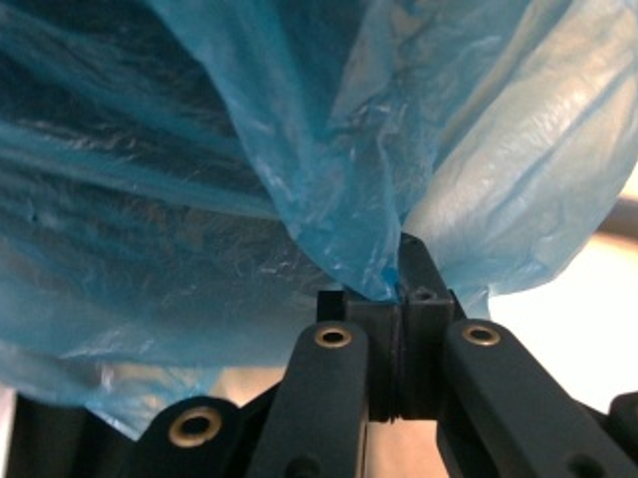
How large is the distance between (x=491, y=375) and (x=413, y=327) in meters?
0.019

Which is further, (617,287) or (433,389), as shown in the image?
(617,287)

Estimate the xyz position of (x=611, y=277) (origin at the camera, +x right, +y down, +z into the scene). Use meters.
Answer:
(0.156, 0.021, 0.222)

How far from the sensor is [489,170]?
0.132m

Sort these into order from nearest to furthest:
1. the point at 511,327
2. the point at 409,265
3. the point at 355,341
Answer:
the point at 355,341 < the point at 409,265 < the point at 511,327

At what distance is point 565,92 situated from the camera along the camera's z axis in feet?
0.432

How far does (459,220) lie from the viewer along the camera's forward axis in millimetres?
134

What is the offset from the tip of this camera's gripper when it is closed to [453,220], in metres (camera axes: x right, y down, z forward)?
(0.027, -0.012, 0.022)

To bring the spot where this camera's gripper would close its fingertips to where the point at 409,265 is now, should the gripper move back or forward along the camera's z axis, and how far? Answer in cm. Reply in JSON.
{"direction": "back", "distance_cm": 2.0}

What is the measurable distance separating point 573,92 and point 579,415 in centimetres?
11.6

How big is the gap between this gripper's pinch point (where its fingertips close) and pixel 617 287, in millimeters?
179

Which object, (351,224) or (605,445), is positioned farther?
(351,224)

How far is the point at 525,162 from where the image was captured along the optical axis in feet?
0.441

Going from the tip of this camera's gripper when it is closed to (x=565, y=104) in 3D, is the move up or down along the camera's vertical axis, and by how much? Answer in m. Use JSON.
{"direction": "up", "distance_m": 0.049}

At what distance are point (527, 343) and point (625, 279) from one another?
0.068 metres

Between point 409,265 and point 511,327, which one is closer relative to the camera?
point 409,265

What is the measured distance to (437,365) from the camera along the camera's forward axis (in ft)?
0.256

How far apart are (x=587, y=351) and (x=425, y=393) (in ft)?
0.555

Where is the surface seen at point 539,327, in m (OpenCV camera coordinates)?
(0.111, 0.045, 0.212)

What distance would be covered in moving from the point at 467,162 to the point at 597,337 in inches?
5.53

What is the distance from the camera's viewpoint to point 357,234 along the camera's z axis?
10.0 centimetres

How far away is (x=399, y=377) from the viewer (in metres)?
0.082

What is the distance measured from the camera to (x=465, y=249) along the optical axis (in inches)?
5.57

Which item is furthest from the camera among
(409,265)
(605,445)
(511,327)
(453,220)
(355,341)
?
(511,327)

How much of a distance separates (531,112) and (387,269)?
8.0cm

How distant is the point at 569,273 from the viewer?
8.85 inches

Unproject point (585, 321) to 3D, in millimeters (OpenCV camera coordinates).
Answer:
(135, 42, 211)
